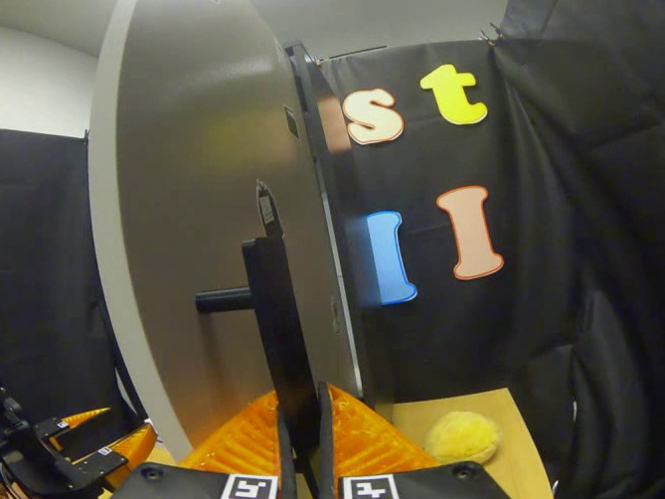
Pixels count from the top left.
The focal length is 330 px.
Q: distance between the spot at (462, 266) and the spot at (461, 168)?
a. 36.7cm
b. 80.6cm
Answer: a.
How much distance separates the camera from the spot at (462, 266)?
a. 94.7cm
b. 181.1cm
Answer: a.
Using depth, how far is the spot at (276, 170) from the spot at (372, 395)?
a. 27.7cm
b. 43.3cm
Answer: b.
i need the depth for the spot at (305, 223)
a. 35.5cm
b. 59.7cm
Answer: a.
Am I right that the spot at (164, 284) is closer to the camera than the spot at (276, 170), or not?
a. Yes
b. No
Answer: a.
